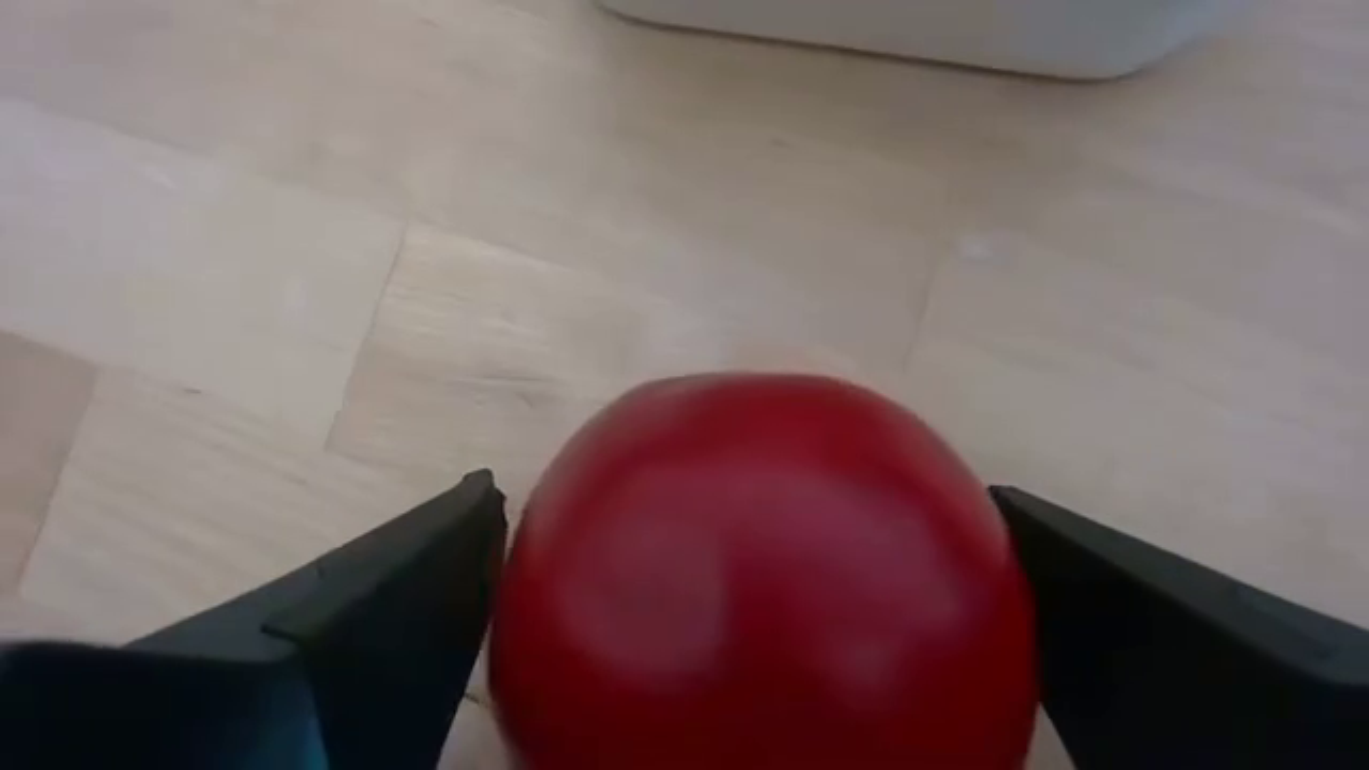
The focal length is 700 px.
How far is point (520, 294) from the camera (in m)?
0.133
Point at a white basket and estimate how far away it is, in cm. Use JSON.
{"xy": [1066, 39], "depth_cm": 11.3}
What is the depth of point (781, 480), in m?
0.076
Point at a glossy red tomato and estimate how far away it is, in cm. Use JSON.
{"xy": [762, 612], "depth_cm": 7.2}
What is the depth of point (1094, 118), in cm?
12.7
